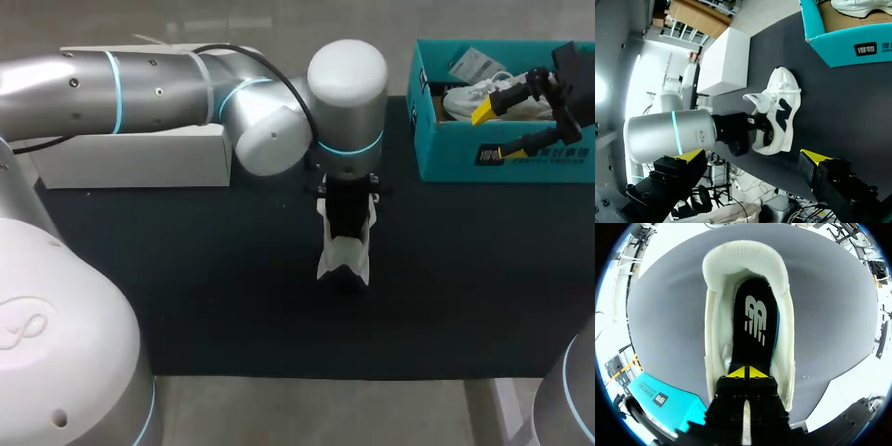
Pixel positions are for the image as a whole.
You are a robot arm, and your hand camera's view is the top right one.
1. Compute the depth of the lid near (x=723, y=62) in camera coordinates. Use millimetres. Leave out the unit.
548
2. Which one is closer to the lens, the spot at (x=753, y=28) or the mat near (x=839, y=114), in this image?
mat near (x=839, y=114)
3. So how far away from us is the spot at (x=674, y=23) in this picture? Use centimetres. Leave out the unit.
315.9
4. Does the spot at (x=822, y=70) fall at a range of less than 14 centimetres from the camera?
no
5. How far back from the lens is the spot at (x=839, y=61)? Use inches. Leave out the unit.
10.1
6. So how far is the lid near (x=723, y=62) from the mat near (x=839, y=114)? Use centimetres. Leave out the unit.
49.1
